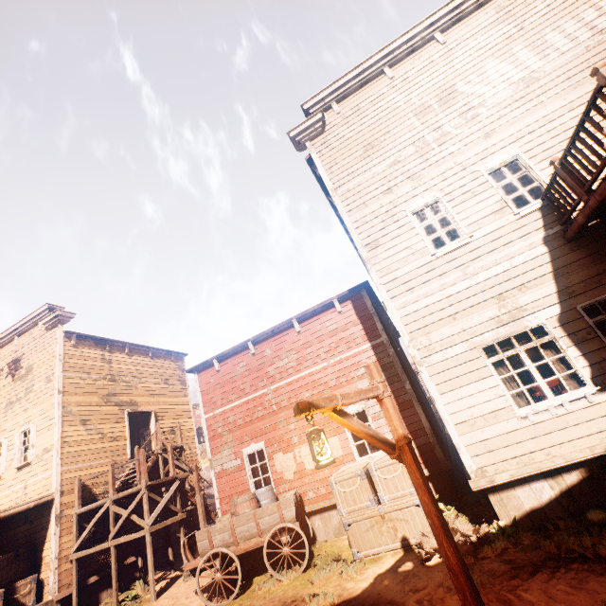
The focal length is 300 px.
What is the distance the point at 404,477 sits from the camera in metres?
7.23

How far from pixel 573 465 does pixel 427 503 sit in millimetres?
3916

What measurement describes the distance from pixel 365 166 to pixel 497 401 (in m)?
7.15

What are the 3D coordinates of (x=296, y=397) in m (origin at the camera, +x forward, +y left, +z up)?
(11.01, 0.22, -3.42)

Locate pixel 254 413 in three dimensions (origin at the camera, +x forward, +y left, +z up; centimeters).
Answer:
(1149, 185, -418)

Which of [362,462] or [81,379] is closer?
[362,462]

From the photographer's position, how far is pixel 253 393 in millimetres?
11734

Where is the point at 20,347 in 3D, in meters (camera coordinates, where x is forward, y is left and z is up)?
(15.52, 14.48, -2.30)

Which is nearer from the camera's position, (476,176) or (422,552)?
(422,552)

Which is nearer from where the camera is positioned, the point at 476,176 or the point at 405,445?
the point at 405,445

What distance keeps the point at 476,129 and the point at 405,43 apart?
420 centimetres

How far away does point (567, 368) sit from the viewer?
6.07 meters

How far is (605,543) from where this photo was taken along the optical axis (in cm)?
435

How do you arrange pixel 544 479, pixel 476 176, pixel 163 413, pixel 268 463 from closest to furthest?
pixel 544 479, pixel 476 176, pixel 268 463, pixel 163 413

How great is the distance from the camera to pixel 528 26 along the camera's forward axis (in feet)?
27.5

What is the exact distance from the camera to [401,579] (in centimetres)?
559

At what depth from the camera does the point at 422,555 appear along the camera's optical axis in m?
5.85

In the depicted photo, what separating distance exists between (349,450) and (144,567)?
11.5 m

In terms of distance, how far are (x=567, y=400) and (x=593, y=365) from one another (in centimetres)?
83

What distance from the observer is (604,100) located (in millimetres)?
4434

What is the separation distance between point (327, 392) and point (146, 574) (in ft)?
39.3

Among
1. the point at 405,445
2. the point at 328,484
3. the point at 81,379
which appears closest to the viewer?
the point at 405,445

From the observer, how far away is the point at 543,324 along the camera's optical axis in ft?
20.6
